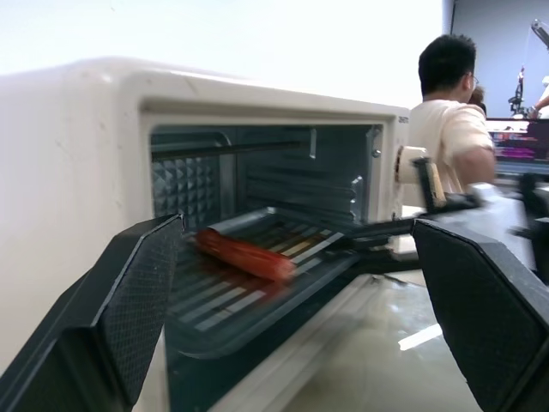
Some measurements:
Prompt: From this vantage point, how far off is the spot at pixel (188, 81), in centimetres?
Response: Roughly 12.8 centimetres.

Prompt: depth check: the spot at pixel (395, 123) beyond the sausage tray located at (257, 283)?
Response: yes

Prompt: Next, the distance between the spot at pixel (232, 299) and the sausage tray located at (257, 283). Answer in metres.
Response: 0.031 metres

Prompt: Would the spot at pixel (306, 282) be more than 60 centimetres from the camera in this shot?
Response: no

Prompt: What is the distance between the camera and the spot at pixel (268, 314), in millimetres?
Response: I'd say 226 millimetres.

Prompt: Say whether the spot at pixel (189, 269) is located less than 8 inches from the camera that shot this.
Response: no

